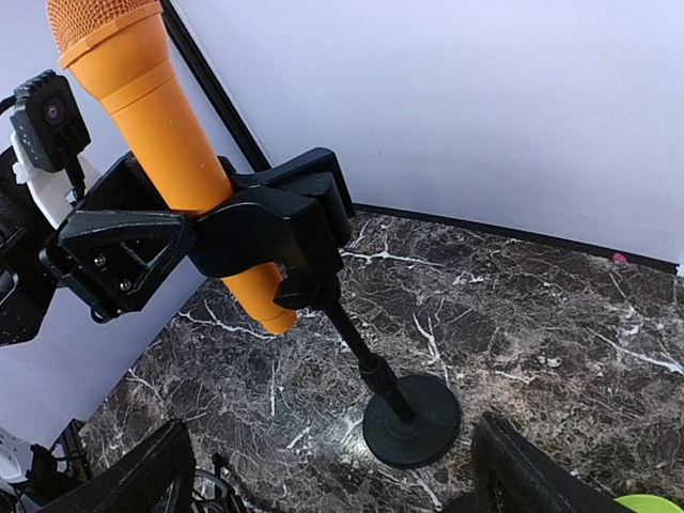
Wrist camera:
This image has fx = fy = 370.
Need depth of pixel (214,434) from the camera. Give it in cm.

46.1 centimetres

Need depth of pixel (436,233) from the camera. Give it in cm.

56.0 centimetres

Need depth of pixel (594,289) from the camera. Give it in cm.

37.4 centimetres

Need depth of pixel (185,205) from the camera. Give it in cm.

15.9 centimetres

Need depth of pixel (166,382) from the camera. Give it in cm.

57.7 centimetres

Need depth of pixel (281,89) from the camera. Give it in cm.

60.6 centimetres

